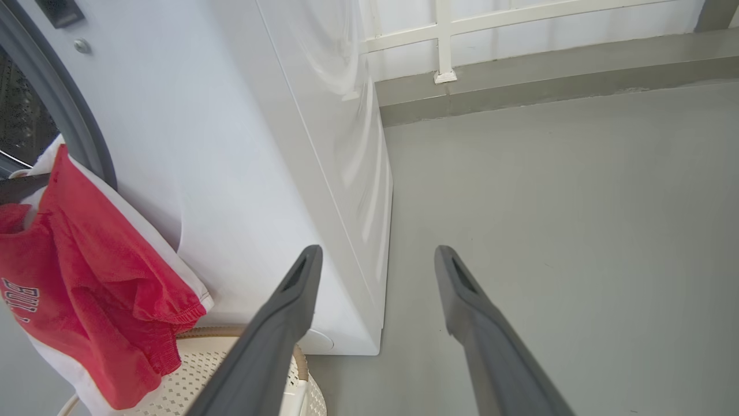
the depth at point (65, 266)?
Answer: approx. 0.236 m
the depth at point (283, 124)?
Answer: approx. 0.189 m
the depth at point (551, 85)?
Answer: approx. 0.827 m
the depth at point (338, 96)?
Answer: approx. 0.316 m
